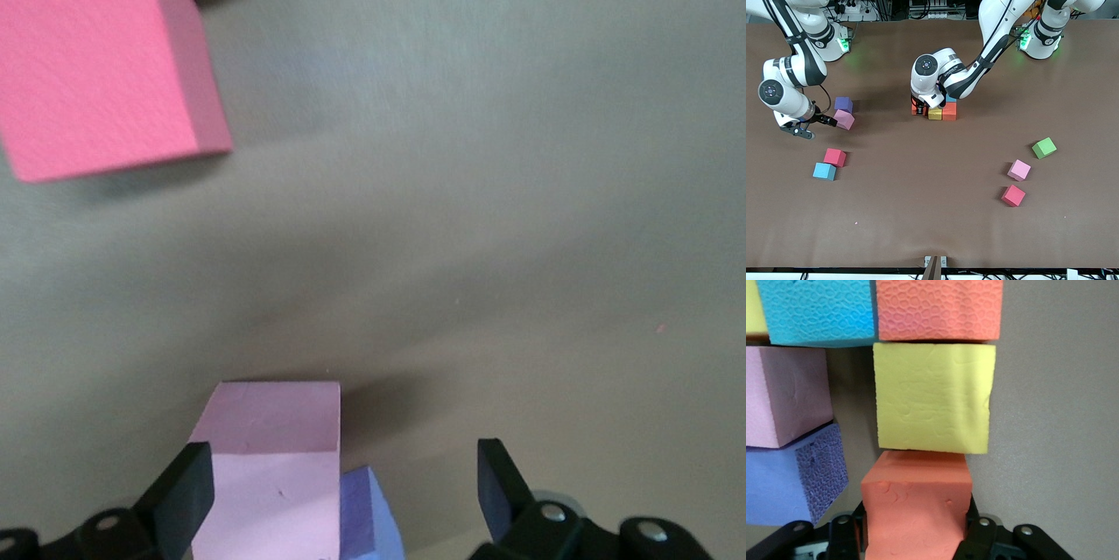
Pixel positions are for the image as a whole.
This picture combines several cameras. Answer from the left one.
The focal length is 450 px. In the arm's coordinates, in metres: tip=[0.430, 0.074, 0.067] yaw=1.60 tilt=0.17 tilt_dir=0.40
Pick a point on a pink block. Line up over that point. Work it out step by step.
Pink block: pixel (274, 468)
Spot straight below the gripper: (344, 360)
Gap right in the image ~ -0.030 m
Gap up in the image ~ -0.019 m
Image right, in the arm's axes = (cos(yaw), sin(yaw)) = (cos(1.60), sin(1.60)) = (-0.029, 1.000)
Image up, in the arm's axes = (-sin(yaw), cos(yaw)) = (-1.000, -0.029)
Move = gap right * image right + gap up * image up = -0.030 * (-0.029, 1.000) + (-0.019) * (-1.000, -0.029) = (0.020, -0.029) m
New position = tip + move = (0.430, 0.074) + (0.020, -0.029) = (0.450, 0.045) m
Length of the move = sqrt(0.020**2 + (-0.029)**2) = 0.035 m
Lined up before the move (within 0.02 m)? 0.035 >= 0.02, so no
